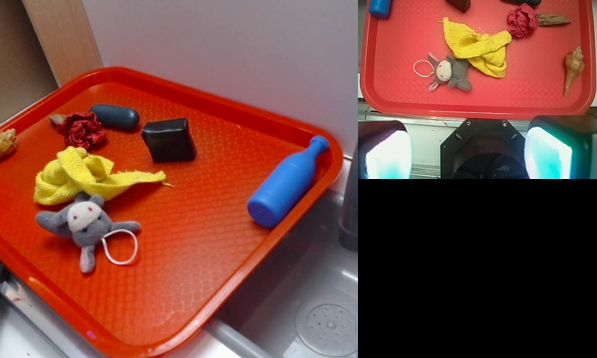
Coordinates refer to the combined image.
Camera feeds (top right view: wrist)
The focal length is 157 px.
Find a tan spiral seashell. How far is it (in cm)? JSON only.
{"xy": [573, 69], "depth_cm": 26.4}
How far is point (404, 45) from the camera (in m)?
0.295
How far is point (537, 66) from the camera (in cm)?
28.7
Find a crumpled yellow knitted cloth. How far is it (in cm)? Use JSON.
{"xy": [478, 48], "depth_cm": 24.1}
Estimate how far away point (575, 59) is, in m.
0.264
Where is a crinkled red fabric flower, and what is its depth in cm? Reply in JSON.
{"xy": [523, 20], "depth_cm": 25.5}
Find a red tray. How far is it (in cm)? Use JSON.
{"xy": [476, 96], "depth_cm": 28.5}
